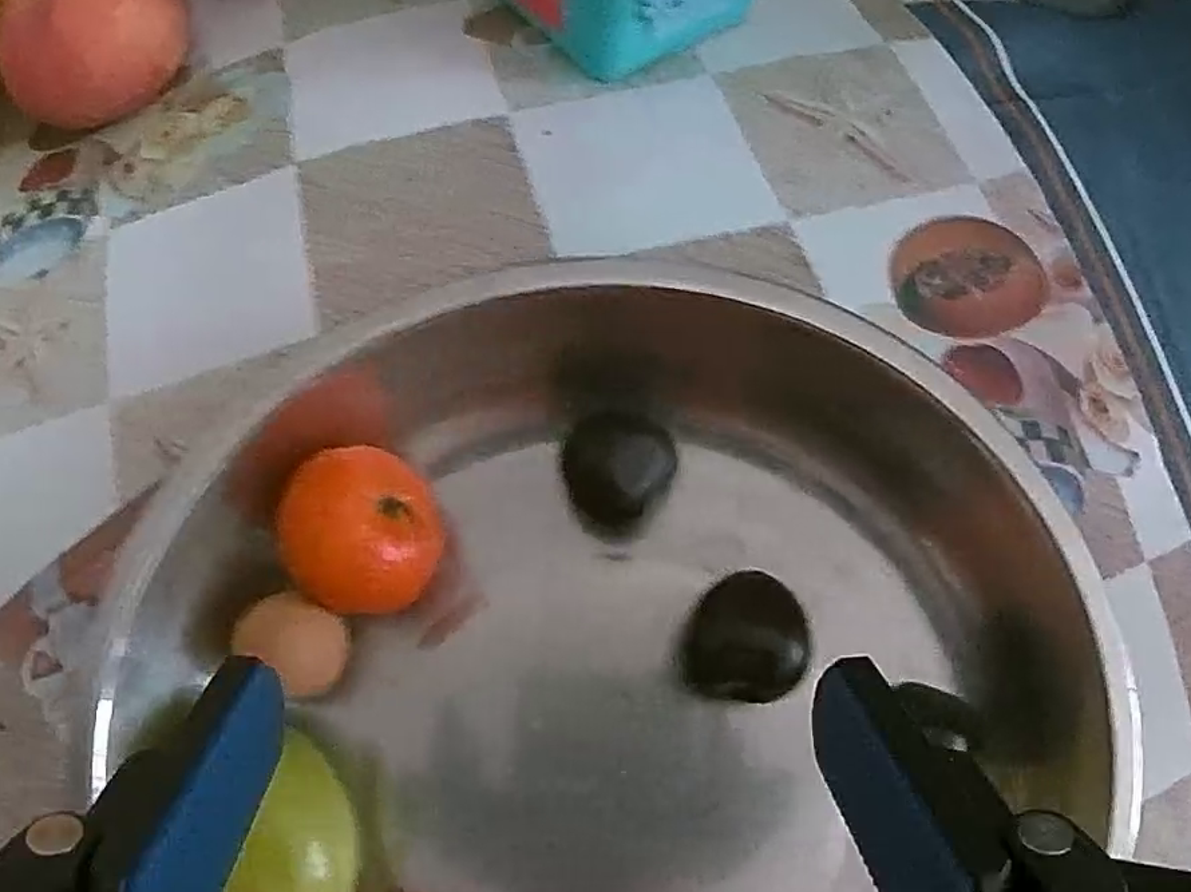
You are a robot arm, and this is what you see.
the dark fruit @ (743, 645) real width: 2.6 cm
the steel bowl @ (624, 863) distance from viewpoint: 16.8 cm
